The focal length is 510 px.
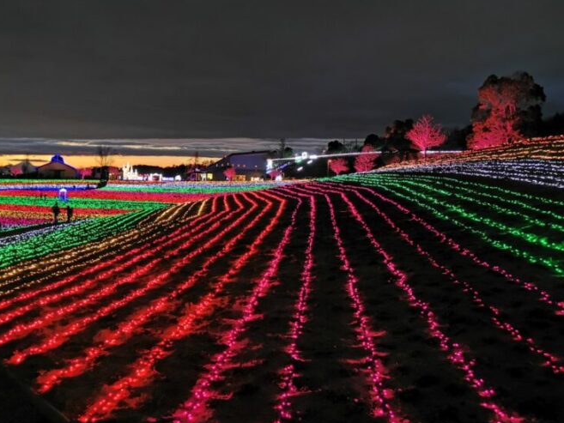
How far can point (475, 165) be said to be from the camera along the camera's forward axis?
25.3 metres

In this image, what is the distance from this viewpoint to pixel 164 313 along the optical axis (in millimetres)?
7939

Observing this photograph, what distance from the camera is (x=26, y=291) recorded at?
9.93m

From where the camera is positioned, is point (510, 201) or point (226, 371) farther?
point (510, 201)

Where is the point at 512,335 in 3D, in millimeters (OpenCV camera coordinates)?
(2697, 1444, 5856)

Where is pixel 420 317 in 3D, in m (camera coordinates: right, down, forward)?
(1.86, 1.43, 6.76)

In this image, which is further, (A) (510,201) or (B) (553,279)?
(A) (510,201)

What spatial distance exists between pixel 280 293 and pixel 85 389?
3840mm

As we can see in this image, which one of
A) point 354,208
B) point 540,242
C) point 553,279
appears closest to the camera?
point 553,279

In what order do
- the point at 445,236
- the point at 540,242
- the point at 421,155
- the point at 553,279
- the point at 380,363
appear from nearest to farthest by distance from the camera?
the point at 380,363
the point at 553,279
the point at 540,242
the point at 445,236
the point at 421,155

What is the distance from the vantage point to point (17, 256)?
47.9 feet

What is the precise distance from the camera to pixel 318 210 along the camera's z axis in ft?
57.6

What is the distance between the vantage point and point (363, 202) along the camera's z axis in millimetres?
18161

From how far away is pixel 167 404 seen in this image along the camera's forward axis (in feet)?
16.4

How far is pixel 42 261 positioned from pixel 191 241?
3.85 m

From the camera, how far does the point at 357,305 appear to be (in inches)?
300

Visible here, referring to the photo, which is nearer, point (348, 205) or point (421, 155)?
point (348, 205)

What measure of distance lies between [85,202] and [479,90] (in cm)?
3796

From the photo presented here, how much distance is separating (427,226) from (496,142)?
132 ft

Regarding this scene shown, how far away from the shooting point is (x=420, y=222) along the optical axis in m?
13.1

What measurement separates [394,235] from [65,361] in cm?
802

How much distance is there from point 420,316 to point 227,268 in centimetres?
484

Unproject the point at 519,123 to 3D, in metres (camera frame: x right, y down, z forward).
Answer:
(22.50, -8.28, 47.74)
